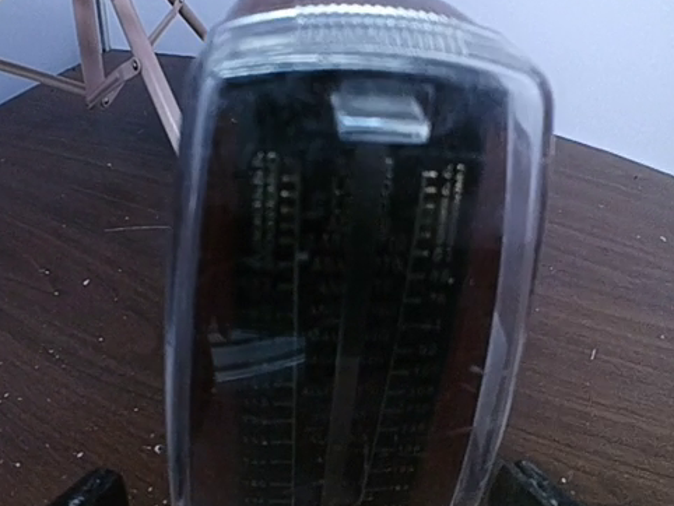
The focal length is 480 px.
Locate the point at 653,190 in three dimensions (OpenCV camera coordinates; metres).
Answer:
(0.347, -0.065, 0.439)

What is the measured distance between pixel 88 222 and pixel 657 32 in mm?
593

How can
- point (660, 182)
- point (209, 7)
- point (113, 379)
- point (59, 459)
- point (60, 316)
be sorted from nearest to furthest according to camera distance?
point (59, 459) < point (113, 379) < point (60, 316) < point (660, 182) < point (209, 7)

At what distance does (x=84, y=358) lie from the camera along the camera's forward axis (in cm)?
23.6

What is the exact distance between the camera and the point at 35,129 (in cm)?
44.0

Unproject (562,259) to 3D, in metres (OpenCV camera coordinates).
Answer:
(0.173, 0.005, 0.336)

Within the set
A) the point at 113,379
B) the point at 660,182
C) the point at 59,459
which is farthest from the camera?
the point at 660,182

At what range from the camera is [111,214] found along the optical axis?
0.335 metres

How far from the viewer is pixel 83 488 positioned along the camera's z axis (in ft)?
0.256

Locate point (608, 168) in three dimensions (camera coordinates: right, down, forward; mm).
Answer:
(304, -92, 466)

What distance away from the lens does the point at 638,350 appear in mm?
271

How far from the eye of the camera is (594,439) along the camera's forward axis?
0.728ft

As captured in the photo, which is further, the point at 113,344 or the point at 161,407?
the point at 113,344

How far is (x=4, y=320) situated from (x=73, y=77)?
0.460 m

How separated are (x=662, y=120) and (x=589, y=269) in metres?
0.280

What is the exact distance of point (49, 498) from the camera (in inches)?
6.78

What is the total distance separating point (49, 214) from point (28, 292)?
9.0 cm

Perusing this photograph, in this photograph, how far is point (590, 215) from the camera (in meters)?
0.385

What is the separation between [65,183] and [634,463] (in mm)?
463

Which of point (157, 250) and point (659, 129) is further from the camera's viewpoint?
point (659, 129)

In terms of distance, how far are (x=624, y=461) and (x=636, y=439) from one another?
0.019 metres

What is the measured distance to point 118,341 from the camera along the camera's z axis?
0.248m

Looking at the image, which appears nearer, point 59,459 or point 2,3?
point 59,459
